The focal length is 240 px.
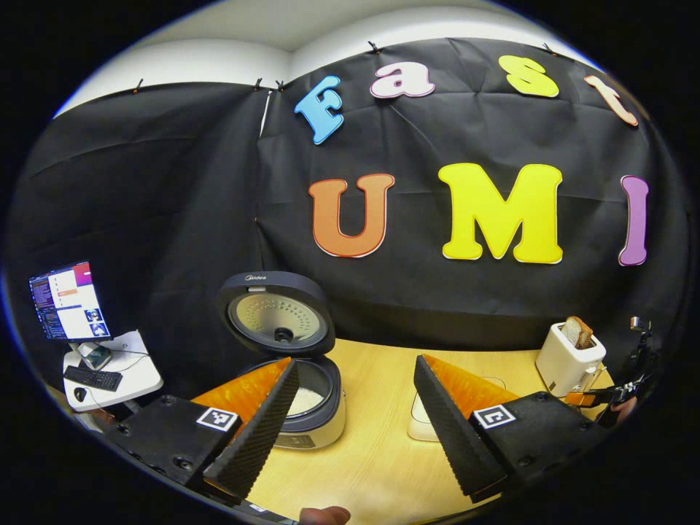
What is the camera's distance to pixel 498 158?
1.388ft

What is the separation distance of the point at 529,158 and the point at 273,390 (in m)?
0.653

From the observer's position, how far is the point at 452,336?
610 millimetres

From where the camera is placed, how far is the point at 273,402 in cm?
8.9

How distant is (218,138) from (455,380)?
111.3cm

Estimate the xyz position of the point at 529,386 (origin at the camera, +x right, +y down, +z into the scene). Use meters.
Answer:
(0.451, 0.358, 0.371)

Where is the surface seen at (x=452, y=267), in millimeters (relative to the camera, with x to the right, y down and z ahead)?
(270, 14, 568)

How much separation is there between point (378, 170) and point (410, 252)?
0.993ft

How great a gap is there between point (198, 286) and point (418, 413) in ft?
2.893

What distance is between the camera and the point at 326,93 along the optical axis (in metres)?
0.663

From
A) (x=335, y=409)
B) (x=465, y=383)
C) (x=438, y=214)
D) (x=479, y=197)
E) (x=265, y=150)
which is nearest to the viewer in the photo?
(x=465, y=383)

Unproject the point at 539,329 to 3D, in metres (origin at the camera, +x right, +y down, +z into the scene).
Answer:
(0.546, 0.219, 0.474)

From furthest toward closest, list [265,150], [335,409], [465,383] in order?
[265,150] > [335,409] > [465,383]

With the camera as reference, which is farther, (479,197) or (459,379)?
(479,197)

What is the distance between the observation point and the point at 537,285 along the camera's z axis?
44.8 centimetres

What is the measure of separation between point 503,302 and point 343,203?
58.8cm

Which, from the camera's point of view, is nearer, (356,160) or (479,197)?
(479,197)

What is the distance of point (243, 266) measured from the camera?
894mm

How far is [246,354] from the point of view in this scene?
912 millimetres

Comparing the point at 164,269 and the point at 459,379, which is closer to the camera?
the point at 459,379

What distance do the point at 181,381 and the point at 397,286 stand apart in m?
1.051

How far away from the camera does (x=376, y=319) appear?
0.715m

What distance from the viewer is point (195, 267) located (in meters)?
0.763
